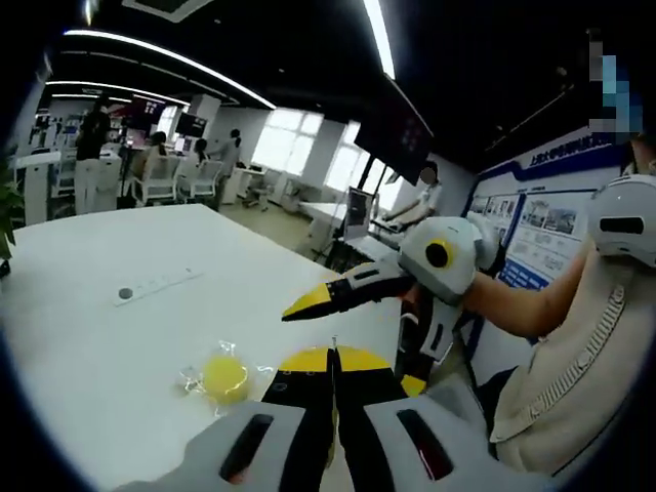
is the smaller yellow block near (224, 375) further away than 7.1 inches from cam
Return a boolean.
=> true
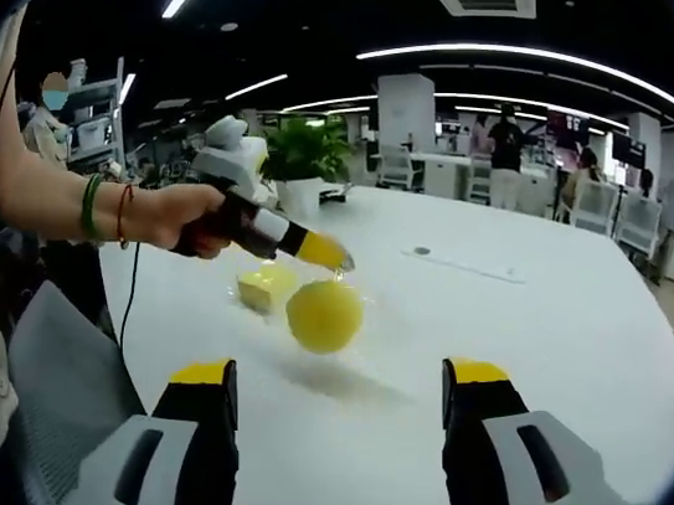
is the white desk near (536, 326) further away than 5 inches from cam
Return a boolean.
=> true
